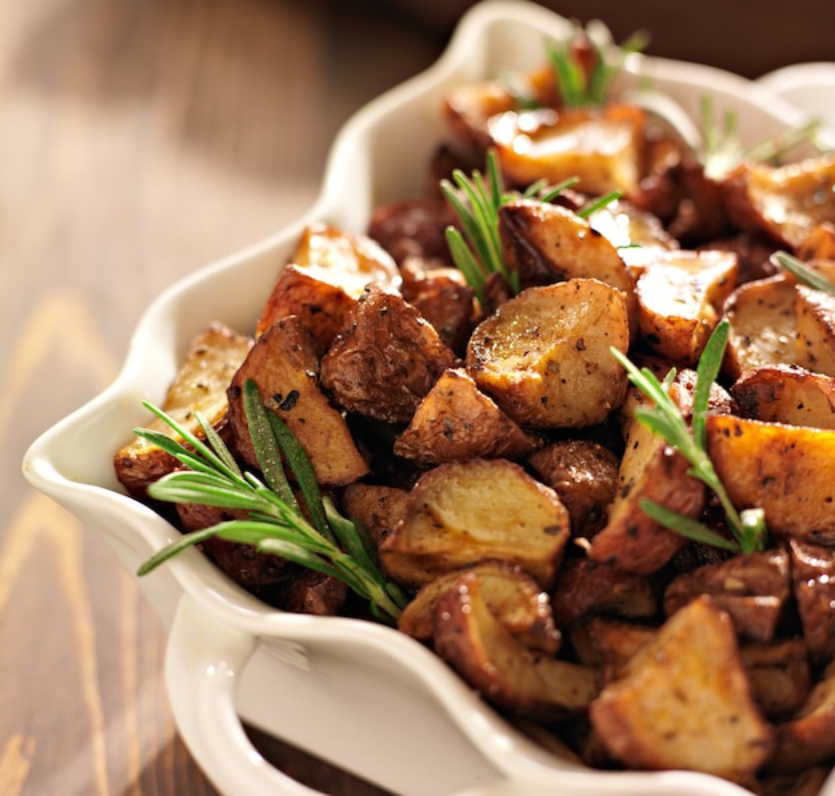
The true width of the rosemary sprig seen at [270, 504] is 1.5 in.
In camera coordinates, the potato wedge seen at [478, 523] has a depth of 12.8 in.
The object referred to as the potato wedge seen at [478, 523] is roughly 1.3 in long.
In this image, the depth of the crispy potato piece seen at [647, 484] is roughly 12.3 in.
